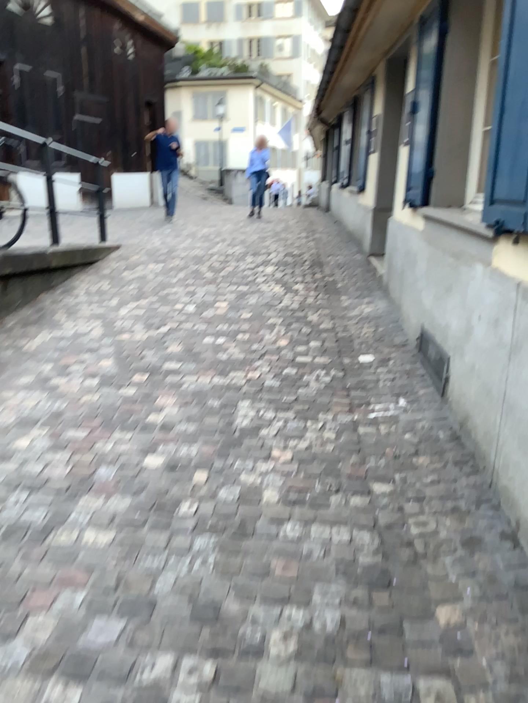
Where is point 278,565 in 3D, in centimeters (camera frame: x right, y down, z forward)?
(5, 74, 194)

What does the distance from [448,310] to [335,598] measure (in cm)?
167

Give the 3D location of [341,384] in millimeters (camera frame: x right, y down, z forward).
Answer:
(448, 234, 3336)

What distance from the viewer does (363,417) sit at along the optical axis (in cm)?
295

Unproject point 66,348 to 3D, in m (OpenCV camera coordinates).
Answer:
(-1.27, 0.03, 3.77)

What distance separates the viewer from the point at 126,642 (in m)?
1.64

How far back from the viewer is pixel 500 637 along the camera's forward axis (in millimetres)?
1660

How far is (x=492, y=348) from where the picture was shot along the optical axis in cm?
238

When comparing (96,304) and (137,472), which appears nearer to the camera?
(137,472)

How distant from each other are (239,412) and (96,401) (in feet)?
2.52

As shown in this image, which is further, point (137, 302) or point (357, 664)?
point (137, 302)

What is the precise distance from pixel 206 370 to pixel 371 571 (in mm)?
1799

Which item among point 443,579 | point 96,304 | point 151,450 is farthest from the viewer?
point 96,304

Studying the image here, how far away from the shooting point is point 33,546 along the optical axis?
6.62 feet

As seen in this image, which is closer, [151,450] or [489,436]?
[489,436]

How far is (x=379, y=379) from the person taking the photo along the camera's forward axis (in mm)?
3383

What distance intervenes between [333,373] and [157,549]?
175 cm

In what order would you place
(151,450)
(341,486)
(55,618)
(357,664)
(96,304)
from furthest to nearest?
(96,304), (151,450), (341,486), (55,618), (357,664)

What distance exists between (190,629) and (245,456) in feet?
3.20

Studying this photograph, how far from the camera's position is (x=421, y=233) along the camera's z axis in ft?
12.2

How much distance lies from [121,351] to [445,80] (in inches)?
102

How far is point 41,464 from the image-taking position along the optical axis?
2506 mm

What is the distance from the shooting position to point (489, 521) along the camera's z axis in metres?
2.12
